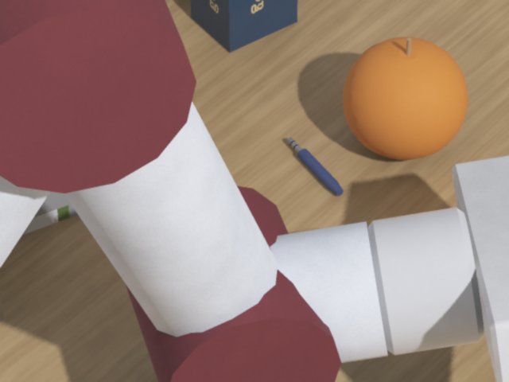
Estimate depth: the plug seen at 316,168. Answer: About 1.055 meters.
Estimate depth: the spot at pixel 382,213. Answer: About 1.038 meters.
Estimate depth: the spot at pixel 135,111. Answer: About 0.677 meters.
Estimate depth: the spot at pixel 214,260. Answer: About 0.804 meters.
Estimate depth: the spot at pixel 301,80. Answer: About 1.117 meters.
Estimate depth: the spot at pixel 411,109. Answer: About 1.026 meters.
